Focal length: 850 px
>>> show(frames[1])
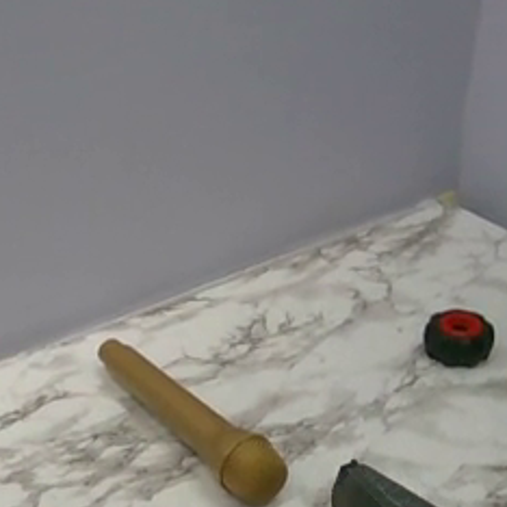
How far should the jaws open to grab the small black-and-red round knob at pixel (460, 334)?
Roughly 5.7 centimetres.
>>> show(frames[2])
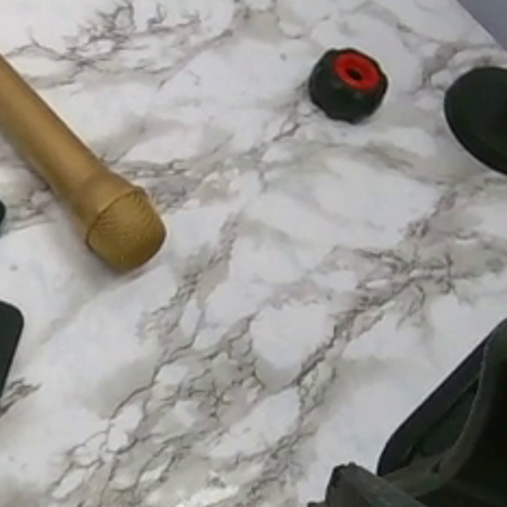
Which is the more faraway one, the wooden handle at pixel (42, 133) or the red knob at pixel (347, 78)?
The red knob.
